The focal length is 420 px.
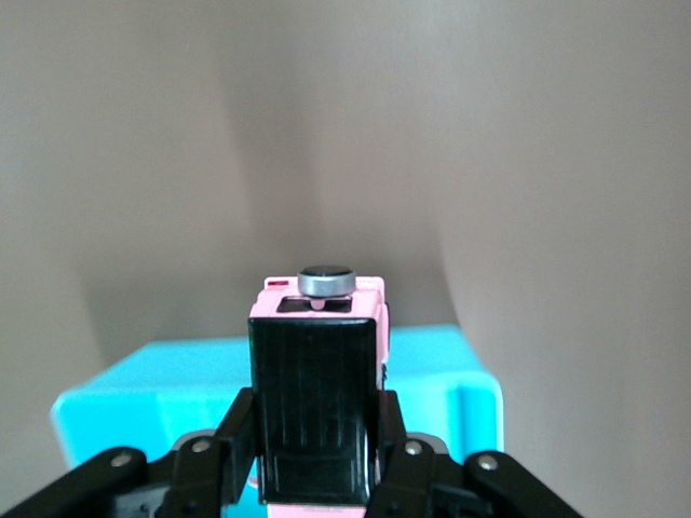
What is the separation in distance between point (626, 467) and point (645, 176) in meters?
0.263

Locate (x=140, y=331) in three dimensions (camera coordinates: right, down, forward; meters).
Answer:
(-0.187, 0.064, 0.375)

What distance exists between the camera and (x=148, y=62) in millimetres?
316

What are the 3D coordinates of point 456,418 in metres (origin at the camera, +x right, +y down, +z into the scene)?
(0.097, 0.142, 0.375)

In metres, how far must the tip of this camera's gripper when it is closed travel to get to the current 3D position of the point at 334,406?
0.027

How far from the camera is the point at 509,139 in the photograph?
313 millimetres

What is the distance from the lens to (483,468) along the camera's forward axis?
0.343 ft

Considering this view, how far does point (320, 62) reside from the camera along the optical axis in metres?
0.308

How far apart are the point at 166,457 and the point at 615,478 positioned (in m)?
0.424

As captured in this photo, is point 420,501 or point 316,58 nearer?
point 420,501

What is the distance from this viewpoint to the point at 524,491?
97 mm

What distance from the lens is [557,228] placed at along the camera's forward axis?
1.074 ft

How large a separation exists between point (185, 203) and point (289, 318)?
0.246 metres

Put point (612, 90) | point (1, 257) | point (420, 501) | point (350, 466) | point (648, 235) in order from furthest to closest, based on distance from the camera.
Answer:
point (1, 257), point (648, 235), point (612, 90), point (350, 466), point (420, 501)

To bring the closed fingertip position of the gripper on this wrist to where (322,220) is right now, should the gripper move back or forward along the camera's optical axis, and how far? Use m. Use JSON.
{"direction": "forward", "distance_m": 0.175}

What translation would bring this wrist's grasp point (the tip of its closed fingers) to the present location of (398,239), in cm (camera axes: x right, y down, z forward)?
(5.2, -7.7, 17.5)

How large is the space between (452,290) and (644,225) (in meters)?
0.155

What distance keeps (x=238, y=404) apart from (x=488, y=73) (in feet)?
0.925

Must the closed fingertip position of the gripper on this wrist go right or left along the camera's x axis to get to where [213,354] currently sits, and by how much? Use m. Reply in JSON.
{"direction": "left", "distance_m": 0.101}

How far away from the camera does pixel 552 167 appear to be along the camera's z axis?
0.316 meters

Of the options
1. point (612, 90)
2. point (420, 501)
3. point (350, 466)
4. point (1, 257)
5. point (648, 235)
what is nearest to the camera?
point (420, 501)

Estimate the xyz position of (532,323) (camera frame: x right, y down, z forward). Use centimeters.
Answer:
(15.5, 5.2, 34.9)

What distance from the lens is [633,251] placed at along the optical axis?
0.328m

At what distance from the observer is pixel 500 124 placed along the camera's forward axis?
31.1 centimetres

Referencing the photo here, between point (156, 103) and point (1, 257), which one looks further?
point (1, 257)

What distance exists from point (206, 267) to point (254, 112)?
0.134 m

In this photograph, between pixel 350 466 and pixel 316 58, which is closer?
pixel 350 466
